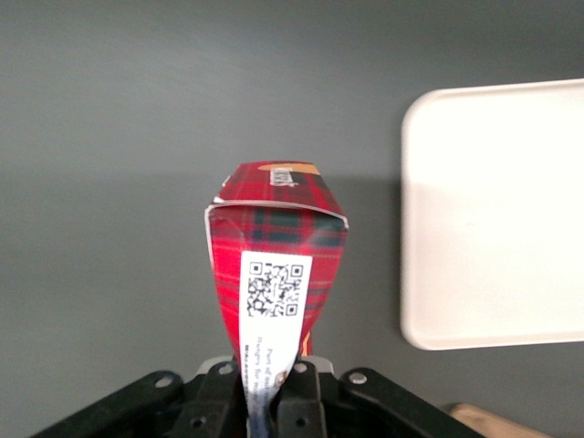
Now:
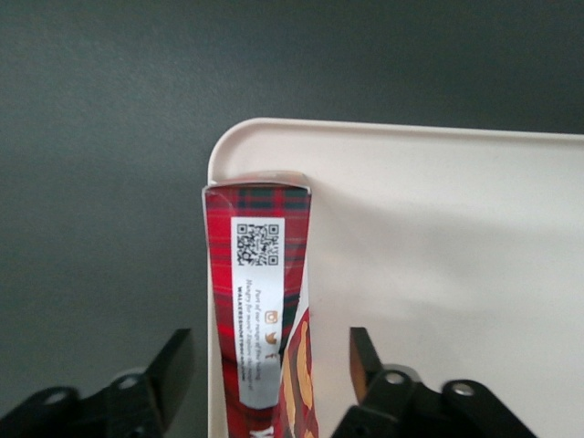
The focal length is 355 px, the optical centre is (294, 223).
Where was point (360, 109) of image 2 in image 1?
[504, 72]
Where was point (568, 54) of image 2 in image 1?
out of view
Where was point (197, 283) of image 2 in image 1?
[388, 211]
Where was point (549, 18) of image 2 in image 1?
out of view
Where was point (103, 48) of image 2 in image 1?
[320, 51]
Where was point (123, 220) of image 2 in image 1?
[335, 173]
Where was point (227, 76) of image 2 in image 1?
[408, 60]
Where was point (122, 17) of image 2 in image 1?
[333, 27]
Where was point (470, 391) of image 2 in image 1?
on the gripper
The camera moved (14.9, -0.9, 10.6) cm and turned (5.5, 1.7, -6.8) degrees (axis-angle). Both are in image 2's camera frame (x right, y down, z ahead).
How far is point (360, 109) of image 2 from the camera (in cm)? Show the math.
Same point in image 1: (504, 72)
Lens distortion: small
With the camera's turn undone = (504, 72) rotated by (-5.5, -1.7, 6.8) degrees = (497, 137)
Shift in x = 497 - 360 = 137 px
Pixels from centre = 497 - 294 = 203 px
Depth = (focal length * move right - pixels from centre * move ahead) / shift = (355 * 14.9 - 203 * 10.6) / 137 = (5289.5 - 2151.8) / 137 = 3137.7 / 137 = 22.9 cm
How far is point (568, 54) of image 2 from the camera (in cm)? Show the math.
Same point in image 1: out of view, so can't triangulate
Depth by eye ~ 21.8 cm
